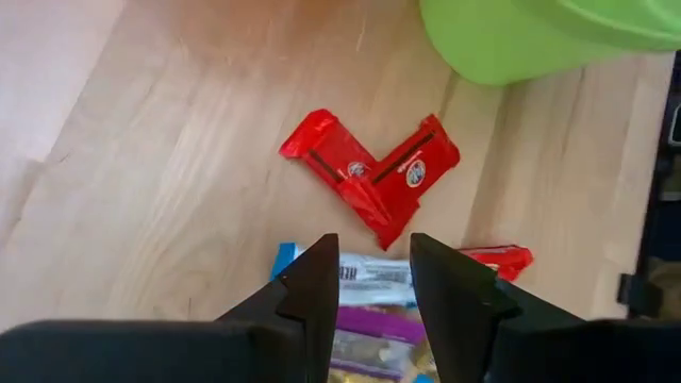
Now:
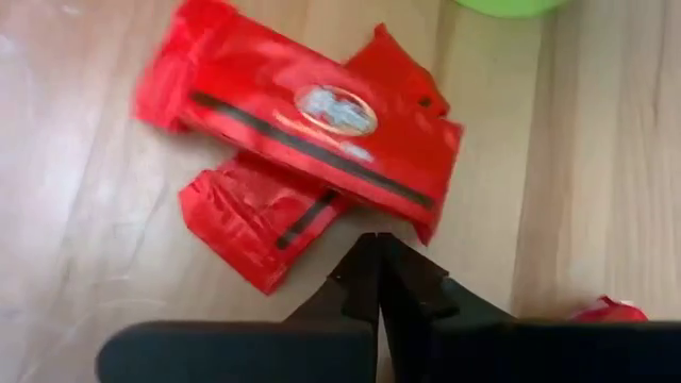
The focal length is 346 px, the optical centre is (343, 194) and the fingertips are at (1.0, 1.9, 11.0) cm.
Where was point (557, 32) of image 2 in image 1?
[511, 95]
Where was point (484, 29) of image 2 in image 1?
[469, 90]
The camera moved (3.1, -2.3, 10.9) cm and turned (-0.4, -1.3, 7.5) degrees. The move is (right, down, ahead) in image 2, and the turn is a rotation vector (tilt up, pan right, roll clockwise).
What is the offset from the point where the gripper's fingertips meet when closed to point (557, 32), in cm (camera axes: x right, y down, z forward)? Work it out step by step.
Same point in image 1: (511, 95)
Lens distortion: small
With the camera's turn undone = (511, 95) rotated by (0.4, 1.3, -7.5) degrees = (506, 69)
Shift in x = 506 - 557 = -51 px
Pixels from centre = 506 - 343 = 163 px
Depth = (focal length × move right - pixels from centre × move ahead) / shift = (346 × 3.1 - 163 × 10.9) / (-51) = (1072.6 - 1776.7) / (-51) = -704.1 / (-51) = 13.8 cm
Right of the camera = (x - centre x) × depth / focal length = (557 - 343) × 13.8 / 346 = 8.5 cm
Down from the camera = (y - centre y) × depth / focal length = (32 - 194) × 13.8 / 346 = -6.5 cm
From the fingertips = (right, down, depth) - fingertips = (8.5, -6.5, 13.8) - (1.0, 1.9, 11.0) = (7.5, -8.4, 2.8) cm
Between the fingers? no
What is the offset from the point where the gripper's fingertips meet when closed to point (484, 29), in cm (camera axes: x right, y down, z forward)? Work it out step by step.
Same point in image 1: (469, 90)
Lens distortion: small
With the camera's turn undone = (469, 90) rotated by (0.4, 1.3, -7.5) degrees = (463, 70)
Shift in y = 70 - 29 = 41 px
Pixels from centre = 70 - 194 = -124 px
Depth = (focal length × move down - pixels from centre × move ahead) / shift = (346 × (-2.3) - (-124) × 10.9) / 41 = (-795.8 - (-1351.6)) / 41 = 555.8 / 41 = 13.6 cm
Right of the camera = (x - centre x) × depth / focal length = (484 - 343) × 13.6 / 346 = 5.5 cm
Down from the camera = (y - centre y) × depth / focal length = (29 - 194) × 13.6 / 346 = -6.5 cm
From the fingertips = (right, down, depth) - fingertips = (5.5, -6.5, 13.6) - (1.0, 1.9, 11.0) = (4.5, -8.4, 2.6) cm
Between the fingers? no
